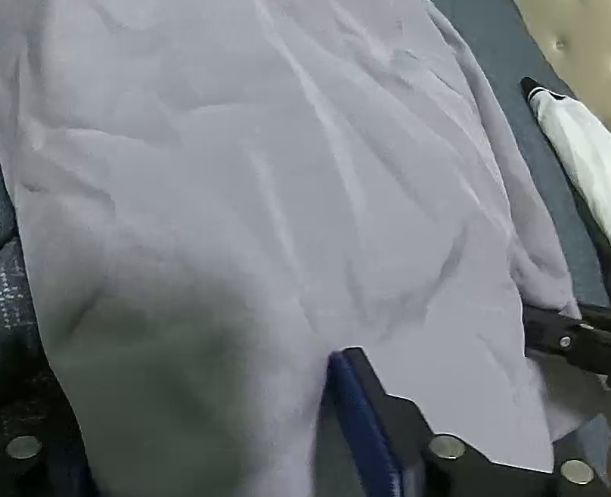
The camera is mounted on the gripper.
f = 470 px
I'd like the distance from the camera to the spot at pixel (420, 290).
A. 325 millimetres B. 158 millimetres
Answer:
B
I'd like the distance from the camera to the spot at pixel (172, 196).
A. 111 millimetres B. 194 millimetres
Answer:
A
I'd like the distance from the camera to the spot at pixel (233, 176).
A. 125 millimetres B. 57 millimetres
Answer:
A
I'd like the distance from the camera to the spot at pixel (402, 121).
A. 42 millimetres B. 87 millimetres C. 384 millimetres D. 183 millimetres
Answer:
D
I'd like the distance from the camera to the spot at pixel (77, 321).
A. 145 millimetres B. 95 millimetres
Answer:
B
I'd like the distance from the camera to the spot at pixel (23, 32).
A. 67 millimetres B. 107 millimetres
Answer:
B
